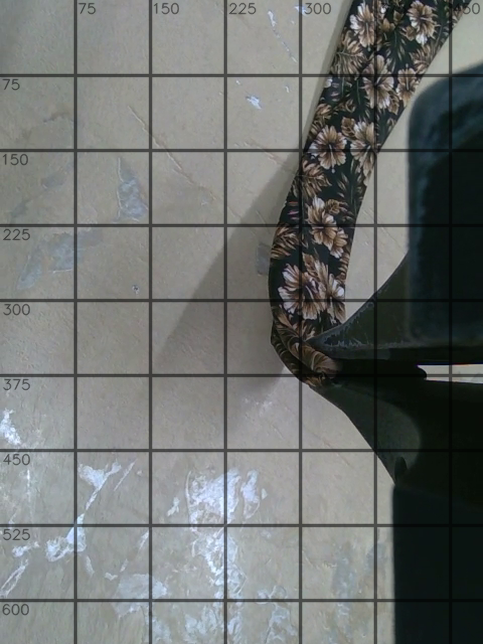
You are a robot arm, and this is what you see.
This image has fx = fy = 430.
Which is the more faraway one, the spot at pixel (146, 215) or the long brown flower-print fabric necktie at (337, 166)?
the long brown flower-print fabric necktie at (337, 166)

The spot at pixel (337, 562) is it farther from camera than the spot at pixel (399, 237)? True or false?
false

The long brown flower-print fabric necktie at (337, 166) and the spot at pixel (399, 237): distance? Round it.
approx. 5 cm

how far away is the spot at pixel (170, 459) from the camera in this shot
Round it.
approx. 18 cm

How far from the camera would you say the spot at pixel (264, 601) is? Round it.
approx. 18 cm

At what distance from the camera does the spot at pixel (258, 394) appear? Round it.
approx. 20 cm

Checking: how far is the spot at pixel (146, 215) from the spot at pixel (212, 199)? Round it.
approx. 3 cm

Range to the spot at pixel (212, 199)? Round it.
approx. 21 cm

